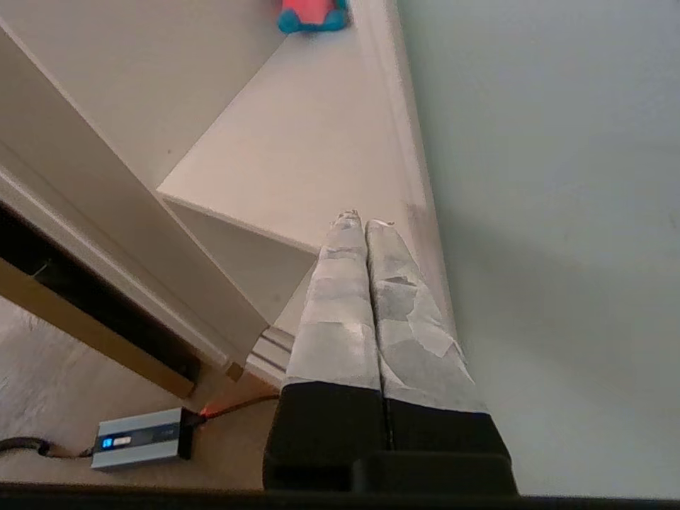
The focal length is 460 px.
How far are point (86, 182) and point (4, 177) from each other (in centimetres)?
9.2

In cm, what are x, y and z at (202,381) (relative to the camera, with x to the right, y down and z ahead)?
(-33.4, 30.6, 108.1)

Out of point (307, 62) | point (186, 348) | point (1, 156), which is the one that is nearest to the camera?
point (1, 156)

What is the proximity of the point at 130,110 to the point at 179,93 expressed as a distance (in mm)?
82

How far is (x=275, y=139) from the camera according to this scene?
24.99 inches

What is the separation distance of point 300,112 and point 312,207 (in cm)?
18.7

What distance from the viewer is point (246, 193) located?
1.931 feet

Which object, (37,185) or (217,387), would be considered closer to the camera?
(37,185)

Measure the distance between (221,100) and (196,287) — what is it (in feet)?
1.084

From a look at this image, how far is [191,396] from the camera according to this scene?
3.502 ft

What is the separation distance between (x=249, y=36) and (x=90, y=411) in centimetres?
97.2

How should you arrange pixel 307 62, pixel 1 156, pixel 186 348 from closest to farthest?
pixel 1 156
pixel 307 62
pixel 186 348

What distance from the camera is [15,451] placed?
1107mm

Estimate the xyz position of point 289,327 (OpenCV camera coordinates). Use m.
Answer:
(-0.112, 0.159, 0.991)

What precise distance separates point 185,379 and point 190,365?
6.3 cm

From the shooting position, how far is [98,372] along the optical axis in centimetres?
117.1

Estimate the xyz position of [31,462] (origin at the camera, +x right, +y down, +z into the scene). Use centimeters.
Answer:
(-76.4, 51.3, 107.8)

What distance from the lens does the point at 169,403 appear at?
3.515ft

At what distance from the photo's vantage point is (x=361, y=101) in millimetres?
624

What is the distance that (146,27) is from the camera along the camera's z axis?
586mm

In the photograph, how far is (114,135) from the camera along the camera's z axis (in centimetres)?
59.4

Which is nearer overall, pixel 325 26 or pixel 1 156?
pixel 1 156
